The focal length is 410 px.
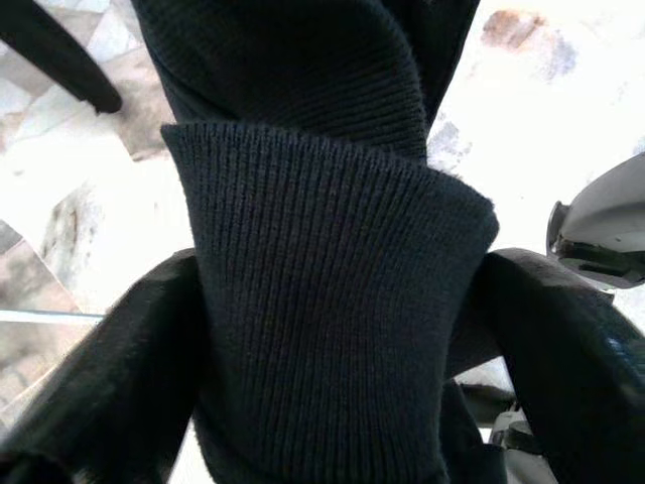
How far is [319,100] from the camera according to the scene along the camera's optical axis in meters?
0.08

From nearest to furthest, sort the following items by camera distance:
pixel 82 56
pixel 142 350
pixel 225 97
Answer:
pixel 142 350
pixel 225 97
pixel 82 56

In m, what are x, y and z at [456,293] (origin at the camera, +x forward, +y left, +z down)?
(0.078, -0.025, 0.010)

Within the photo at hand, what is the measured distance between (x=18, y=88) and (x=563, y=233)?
1277 mm

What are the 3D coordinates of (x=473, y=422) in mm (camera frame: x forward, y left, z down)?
(128, -46, 58)

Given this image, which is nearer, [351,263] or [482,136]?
[351,263]

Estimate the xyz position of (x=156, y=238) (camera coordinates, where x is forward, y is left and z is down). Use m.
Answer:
(0.876, 0.368, -0.006)

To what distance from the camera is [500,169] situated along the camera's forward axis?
0.75 metres

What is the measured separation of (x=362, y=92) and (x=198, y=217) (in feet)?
0.12

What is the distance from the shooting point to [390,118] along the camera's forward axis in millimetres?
74

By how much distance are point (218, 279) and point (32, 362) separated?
1.05 meters

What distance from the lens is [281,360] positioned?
0.07 m

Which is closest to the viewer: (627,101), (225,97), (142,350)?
(142,350)

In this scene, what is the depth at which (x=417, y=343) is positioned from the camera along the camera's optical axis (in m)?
0.07

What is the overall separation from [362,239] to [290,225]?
12mm

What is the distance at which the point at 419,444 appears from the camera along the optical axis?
0.07 m

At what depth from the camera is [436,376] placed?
75 millimetres

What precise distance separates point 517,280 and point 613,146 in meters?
0.81

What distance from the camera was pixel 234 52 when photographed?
0.07 m

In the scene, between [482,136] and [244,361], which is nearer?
[244,361]

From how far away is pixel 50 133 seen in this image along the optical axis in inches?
39.09

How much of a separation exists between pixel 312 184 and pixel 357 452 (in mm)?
45

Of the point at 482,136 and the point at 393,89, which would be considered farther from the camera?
the point at 482,136
